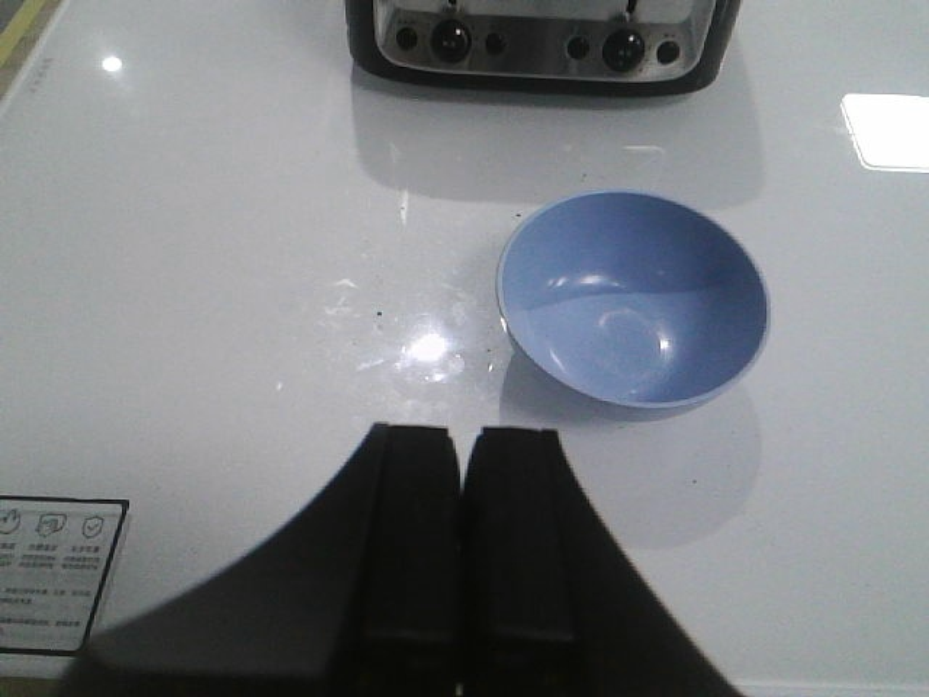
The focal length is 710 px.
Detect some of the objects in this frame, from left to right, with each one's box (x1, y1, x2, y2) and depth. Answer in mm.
silver toaster: [345, 0, 740, 94], 475 mm
blue bowl: [496, 192, 769, 409], 411 mm

